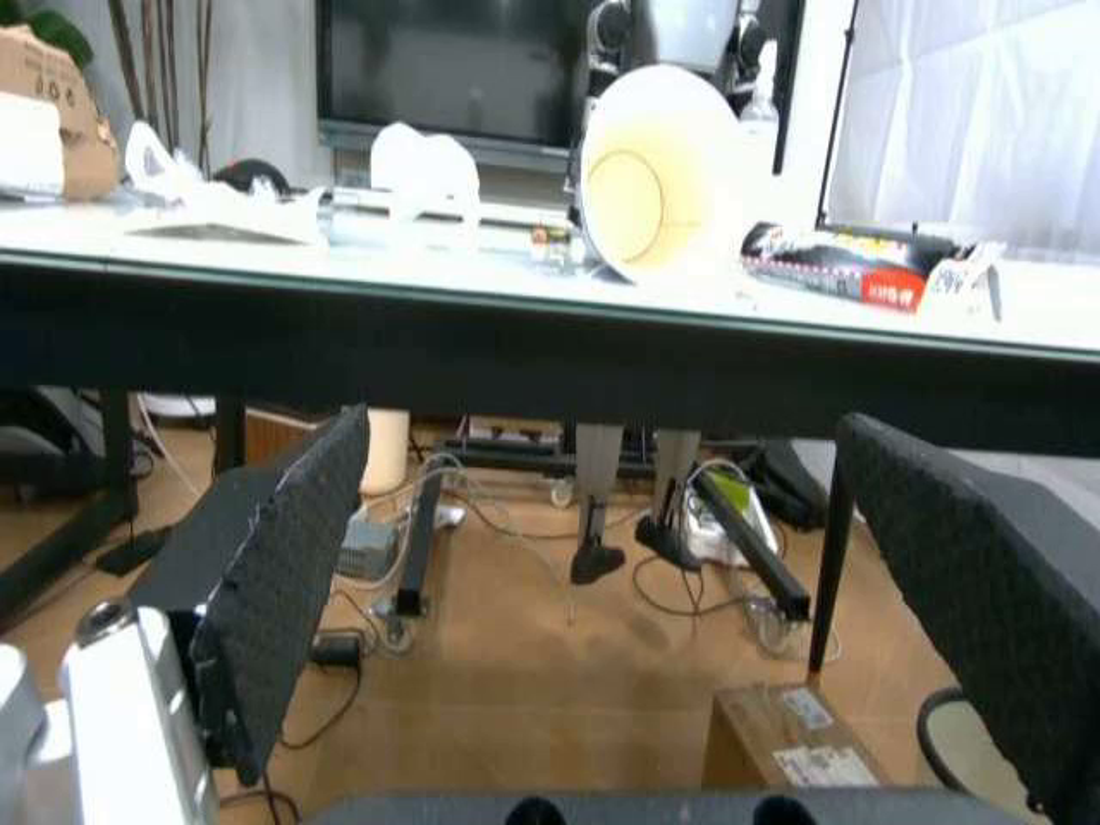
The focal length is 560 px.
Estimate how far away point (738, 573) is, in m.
1.784
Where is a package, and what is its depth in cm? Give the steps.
Pixel: (777, 734)
Endpoints: (709, 738), (853, 734)
Size in pixels = √((853 - 709)² + (738 - 734)²) = 144 px
Real size ≈ 23.4 cm
Distance from the camera = focal length × real size / size in pixels = 560 × 23.4 / 144 = 91.0 cm
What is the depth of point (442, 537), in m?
1.779
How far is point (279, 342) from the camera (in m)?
0.241
